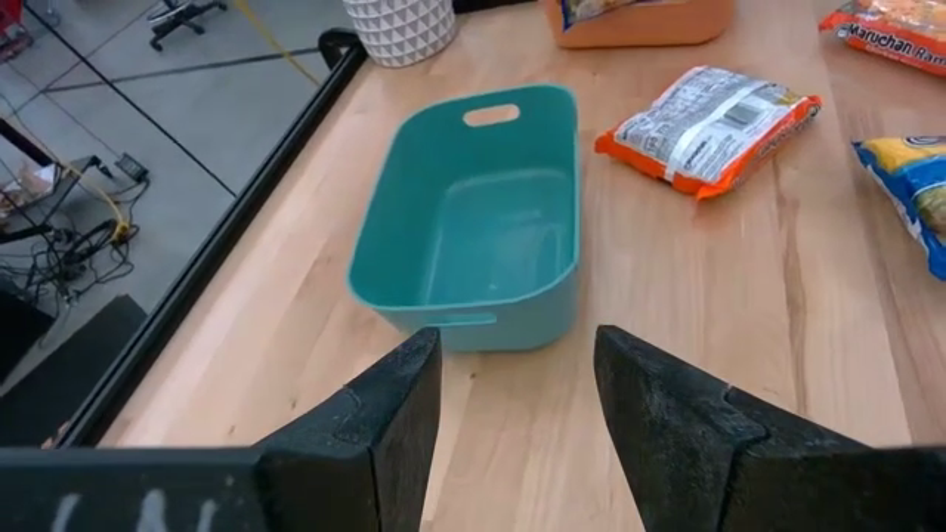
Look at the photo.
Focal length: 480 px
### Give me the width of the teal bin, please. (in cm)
about 16.5 cm

